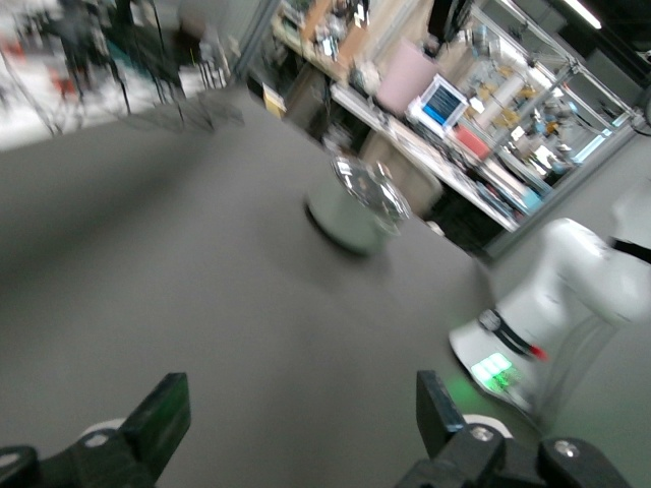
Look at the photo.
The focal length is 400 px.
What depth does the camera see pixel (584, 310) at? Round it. 83 centimetres
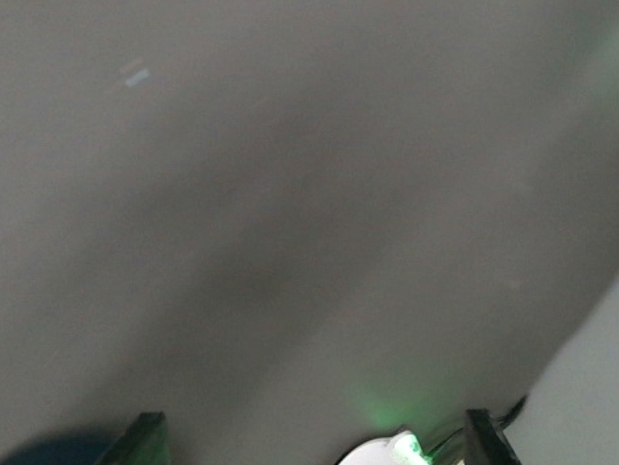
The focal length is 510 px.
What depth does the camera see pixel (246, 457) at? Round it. 59 centimetres
